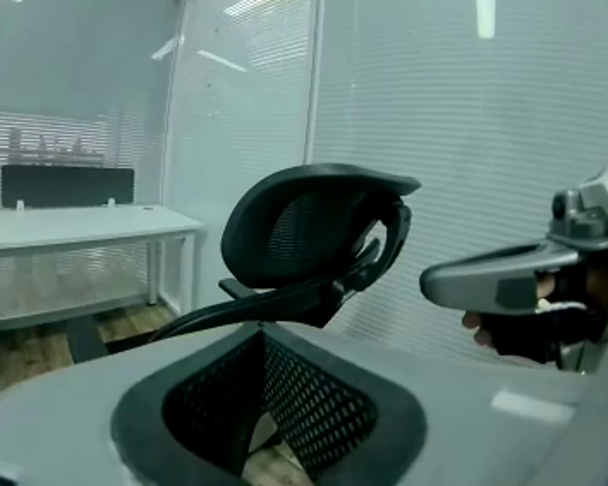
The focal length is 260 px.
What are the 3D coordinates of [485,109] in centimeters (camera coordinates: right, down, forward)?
(55.7, -37.0, 64.6)

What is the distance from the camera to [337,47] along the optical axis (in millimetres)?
835

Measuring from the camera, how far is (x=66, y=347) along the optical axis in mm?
1113

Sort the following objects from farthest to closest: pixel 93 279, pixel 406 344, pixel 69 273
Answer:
pixel 93 279
pixel 69 273
pixel 406 344

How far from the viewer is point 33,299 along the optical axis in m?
1.131

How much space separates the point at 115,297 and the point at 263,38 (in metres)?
1.948

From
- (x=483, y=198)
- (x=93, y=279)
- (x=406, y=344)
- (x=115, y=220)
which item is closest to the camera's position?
(x=483, y=198)

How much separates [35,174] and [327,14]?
1728 mm

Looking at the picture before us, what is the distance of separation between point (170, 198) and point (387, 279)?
1.454 metres

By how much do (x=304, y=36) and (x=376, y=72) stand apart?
389mm

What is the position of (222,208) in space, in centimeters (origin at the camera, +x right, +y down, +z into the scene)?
(-42.9, -17.6, 131.1)

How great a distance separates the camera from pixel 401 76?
74.9cm

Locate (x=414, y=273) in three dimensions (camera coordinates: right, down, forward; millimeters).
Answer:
(364, 107, 851)

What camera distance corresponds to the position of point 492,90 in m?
0.620

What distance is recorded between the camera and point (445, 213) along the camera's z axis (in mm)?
772

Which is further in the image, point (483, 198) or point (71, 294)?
point (71, 294)

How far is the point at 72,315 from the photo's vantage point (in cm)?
135.1

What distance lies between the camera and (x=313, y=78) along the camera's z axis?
0.912 metres

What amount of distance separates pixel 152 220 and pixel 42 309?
103.7cm

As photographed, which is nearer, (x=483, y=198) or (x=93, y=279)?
(x=483, y=198)

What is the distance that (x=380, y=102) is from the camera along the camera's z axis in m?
0.805

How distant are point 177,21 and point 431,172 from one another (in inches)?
79.42

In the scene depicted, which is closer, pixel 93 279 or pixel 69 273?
pixel 69 273
